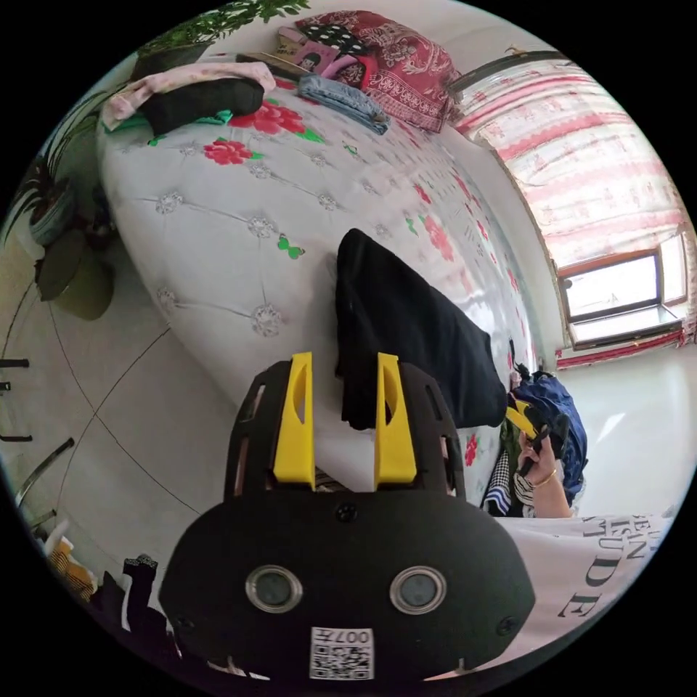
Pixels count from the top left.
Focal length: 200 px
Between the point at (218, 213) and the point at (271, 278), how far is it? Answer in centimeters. 10 cm
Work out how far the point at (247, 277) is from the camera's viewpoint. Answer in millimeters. 176 mm
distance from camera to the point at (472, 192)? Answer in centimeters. 103 cm
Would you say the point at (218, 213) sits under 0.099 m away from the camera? no
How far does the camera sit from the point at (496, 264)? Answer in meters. 0.89 m
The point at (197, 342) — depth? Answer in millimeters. 157 mm
